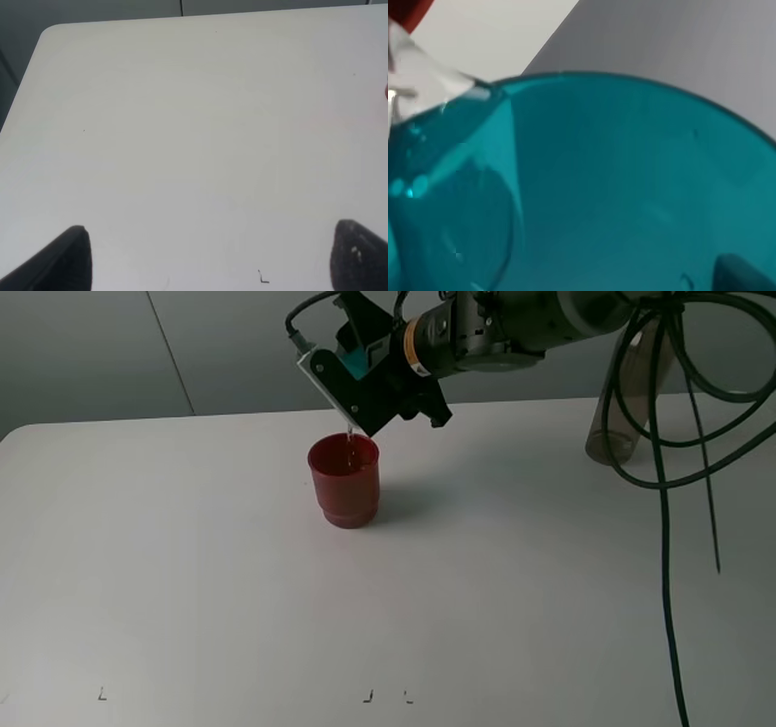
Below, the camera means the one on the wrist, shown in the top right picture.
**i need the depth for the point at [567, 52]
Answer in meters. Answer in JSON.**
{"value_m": 0.475}

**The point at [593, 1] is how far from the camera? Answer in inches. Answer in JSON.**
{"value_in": 18.7}

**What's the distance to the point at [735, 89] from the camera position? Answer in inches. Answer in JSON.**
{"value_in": 17.5}

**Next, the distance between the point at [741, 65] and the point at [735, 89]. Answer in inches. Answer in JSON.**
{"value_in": 0.8}

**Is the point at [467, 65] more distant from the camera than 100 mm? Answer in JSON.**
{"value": true}

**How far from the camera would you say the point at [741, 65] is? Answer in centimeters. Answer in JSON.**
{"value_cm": 44.4}

